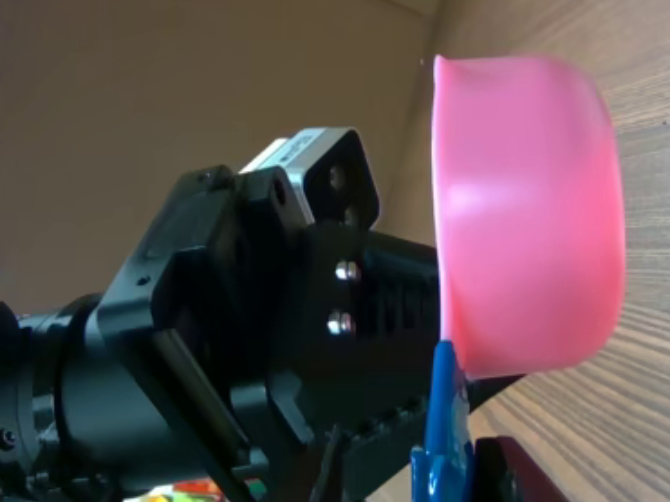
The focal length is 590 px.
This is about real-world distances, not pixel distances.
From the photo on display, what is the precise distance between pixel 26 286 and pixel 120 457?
764mm

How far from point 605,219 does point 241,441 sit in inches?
3.98

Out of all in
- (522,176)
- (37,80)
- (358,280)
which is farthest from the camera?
(37,80)

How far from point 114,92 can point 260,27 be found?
0.218m

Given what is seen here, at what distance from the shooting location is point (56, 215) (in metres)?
0.831

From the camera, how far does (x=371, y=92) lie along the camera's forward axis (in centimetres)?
88.8

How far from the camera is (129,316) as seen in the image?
0.410 feet

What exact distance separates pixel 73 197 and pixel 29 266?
0.349 ft

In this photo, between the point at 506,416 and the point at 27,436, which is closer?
the point at 27,436

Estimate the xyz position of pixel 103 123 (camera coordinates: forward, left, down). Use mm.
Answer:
(830, 304, -171)

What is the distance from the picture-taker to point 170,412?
137 millimetres

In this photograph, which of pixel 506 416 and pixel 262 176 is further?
pixel 506 416

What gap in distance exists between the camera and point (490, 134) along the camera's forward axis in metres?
0.107

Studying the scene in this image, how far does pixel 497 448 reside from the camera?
8.4 cm

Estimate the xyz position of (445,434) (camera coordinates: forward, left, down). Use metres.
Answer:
(0.083, -0.016, 0.026)

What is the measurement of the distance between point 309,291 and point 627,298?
271 mm

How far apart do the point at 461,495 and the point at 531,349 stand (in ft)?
0.159

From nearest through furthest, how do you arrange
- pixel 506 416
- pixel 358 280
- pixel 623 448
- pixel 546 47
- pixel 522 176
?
pixel 522 176, pixel 358 280, pixel 623 448, pixel 506 416, pixel 546 47

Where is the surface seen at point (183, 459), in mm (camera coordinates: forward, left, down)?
(154, 37, 53)

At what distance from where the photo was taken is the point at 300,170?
0.188 meters

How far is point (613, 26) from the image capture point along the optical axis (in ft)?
1.404

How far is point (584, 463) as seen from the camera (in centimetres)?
34.9

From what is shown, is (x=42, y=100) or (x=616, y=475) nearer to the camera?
(x=616, y=475)
